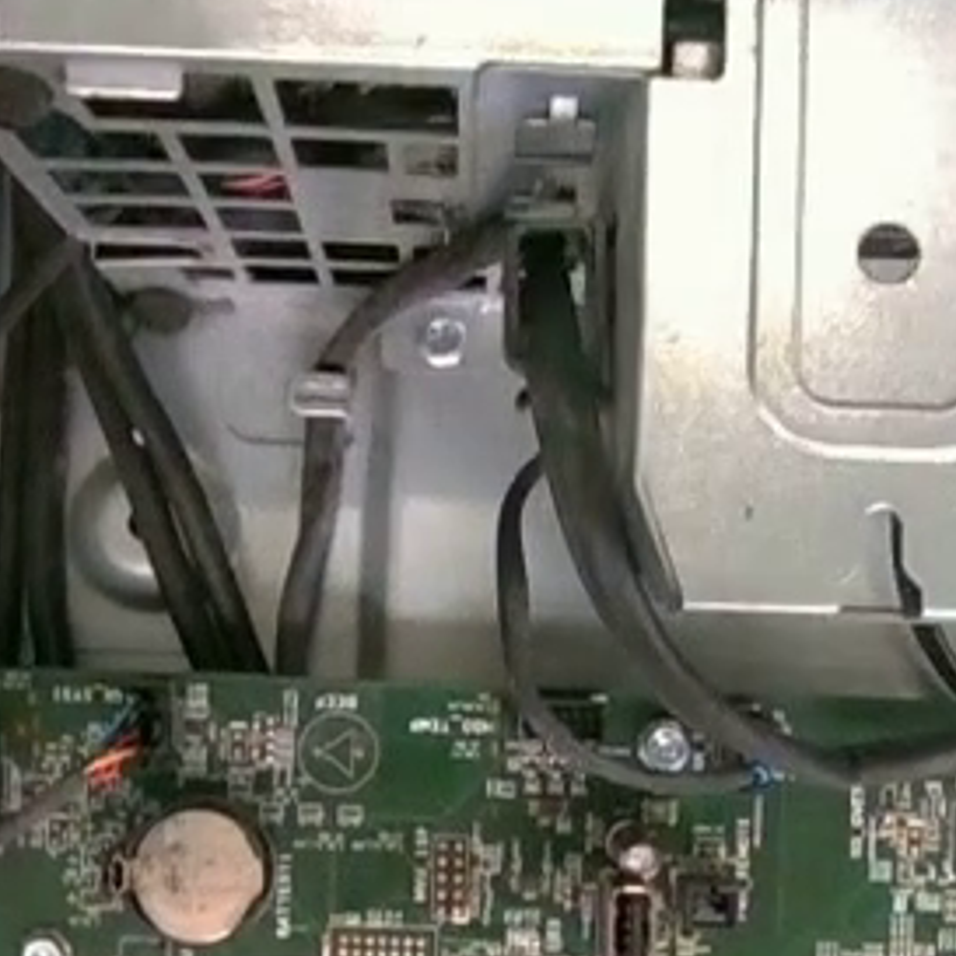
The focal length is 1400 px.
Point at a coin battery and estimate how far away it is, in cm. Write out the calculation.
Location: (204, 873)
Edges: (148, 922), (250, 821)
Span in pixels = √((250 - 148)² + (922 - 821)²) = 144 px
Real span ≈ 2.2 cm
Depth = focal length × real span / span in pixels = 1400 × 2.2 / 144 = 21.4 cm
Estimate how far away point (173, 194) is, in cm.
18.0
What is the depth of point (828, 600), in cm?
13.6
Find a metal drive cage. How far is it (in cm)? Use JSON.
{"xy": [873, 239], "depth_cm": 13.8}
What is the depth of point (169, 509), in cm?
22.5
